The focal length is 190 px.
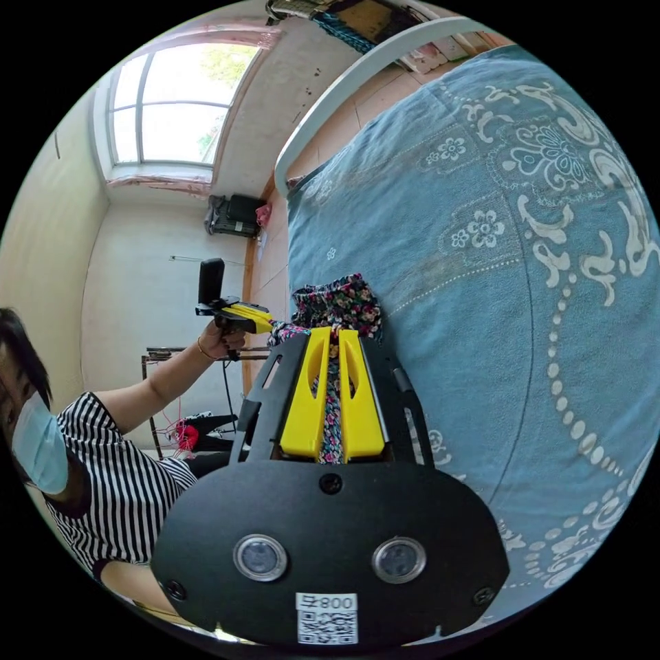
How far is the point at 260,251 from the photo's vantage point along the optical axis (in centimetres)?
242.3

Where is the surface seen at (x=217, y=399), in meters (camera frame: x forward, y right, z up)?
(2.460, -1.610, -0.913)

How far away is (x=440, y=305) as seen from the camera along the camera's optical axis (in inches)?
6.01

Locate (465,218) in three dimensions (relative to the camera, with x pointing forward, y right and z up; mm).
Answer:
(123, 119, 102)

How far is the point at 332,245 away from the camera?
27.7cm

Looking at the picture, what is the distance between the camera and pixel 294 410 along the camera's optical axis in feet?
0.232

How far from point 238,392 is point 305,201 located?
2920 mm

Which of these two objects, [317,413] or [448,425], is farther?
[448,425]

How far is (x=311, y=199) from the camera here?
32.3cm

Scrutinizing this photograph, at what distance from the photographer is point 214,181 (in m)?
1.764

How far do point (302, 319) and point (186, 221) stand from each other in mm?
3313

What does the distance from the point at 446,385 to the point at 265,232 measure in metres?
2.785

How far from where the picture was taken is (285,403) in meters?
0.072

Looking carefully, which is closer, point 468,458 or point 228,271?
point 468,458

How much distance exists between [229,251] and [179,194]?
1.249 m

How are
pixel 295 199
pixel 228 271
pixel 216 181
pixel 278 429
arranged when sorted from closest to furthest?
pixel 278 429
pixel 295 199
pixel 216 181
pixel 228 271

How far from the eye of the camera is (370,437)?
0.062 meters

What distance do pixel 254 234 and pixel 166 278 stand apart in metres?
1.471

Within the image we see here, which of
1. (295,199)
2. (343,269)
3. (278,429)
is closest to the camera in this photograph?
(278,429)

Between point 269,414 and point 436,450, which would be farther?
point 436,450

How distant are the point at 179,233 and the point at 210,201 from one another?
0.670 metres

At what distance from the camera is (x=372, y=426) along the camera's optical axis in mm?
65

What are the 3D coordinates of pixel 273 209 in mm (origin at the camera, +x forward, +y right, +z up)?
(2111, -704, 1644)
